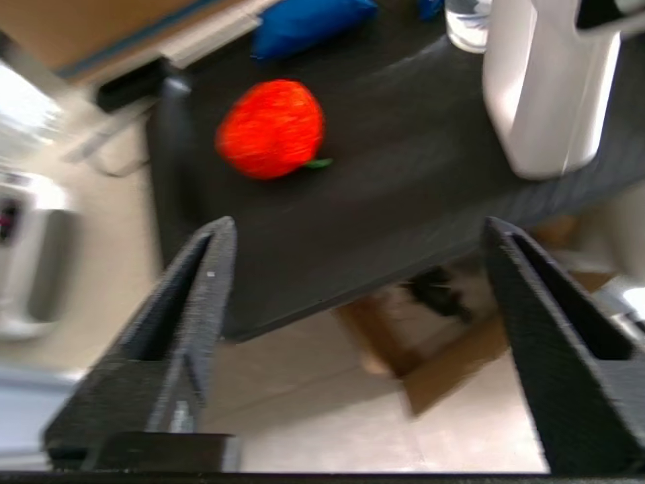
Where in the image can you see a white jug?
[547, 88]

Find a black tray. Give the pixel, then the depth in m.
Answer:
(402, 222), 0.321 m

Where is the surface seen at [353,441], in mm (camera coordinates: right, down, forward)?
(75, 497, 1095)

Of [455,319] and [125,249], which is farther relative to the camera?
[455,319]

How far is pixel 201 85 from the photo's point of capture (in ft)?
1.47

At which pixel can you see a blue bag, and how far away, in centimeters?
(308, 20), 37.5 centimeters

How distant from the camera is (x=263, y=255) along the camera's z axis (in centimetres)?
35.1

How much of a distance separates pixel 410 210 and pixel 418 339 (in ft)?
2.81

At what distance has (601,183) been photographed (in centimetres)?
28.6

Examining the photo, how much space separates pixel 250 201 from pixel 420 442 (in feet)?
2.97

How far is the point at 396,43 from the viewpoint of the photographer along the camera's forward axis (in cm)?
38.2

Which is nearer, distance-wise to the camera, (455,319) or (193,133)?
(193,133)

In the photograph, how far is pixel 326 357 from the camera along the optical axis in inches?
47.02

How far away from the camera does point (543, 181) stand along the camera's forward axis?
298 mm

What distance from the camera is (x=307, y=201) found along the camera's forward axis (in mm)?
354

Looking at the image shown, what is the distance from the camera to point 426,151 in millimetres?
335

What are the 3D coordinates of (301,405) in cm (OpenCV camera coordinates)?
(-6.0, 43.2, 116.5)

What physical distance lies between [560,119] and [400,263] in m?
0.13

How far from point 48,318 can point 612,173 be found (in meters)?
0.48

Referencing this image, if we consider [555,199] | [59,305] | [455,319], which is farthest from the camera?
[455,319]
